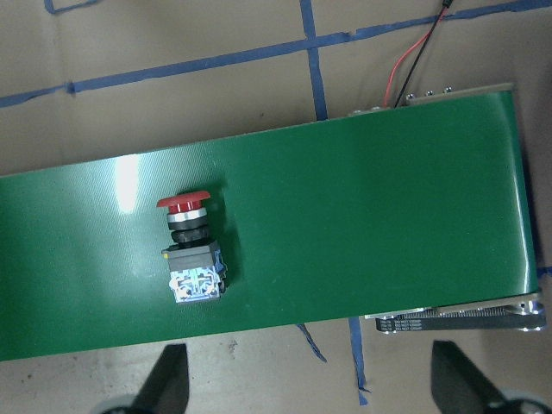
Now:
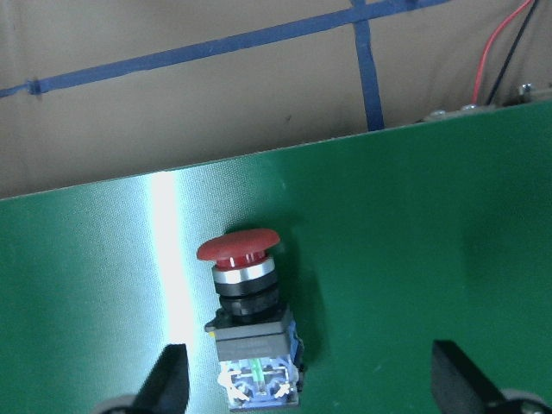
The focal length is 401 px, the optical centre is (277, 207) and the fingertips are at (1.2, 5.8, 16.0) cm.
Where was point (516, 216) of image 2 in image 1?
[400, 179]
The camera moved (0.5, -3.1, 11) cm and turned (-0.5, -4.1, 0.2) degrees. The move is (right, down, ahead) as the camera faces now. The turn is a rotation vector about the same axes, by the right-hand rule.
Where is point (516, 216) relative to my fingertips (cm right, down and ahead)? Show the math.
Same point in image 1: (400, 179)
Lens distortion: small
Corrected for the turn = (400, 179) rotated by (0.5, 4.1, -0.2) degrees = (432, 174)
Shift in x = 432 - 516 = -84 px
Pixels from centre = 432 - 277 = 155 px
Depth = (focal length · move right - pixels from centre · move ahead) / shift = (401 · 0.5 - 155 · 11) / (-84) = (200.5 - 1705) / (-84) = -1504.5 / (-84) = 17.9 cm
Right of the camera = (x - centre x) · depth / focal length = (516 - 277) · 17.9 / 401 = 10.7 cm
Down from the camera = (y - centre y) · depth / focal length = (216 - 207) · 17.9 / 401 = 0.4 cm
From the fingertips = (right, down, depth) - fingertips = (10.7, 0.4, 17.9) - (1.2, 5.8, 16.0) = (9.5, -5.4, 1.9) cm
If I closed now, would that point be between the fingertips? no
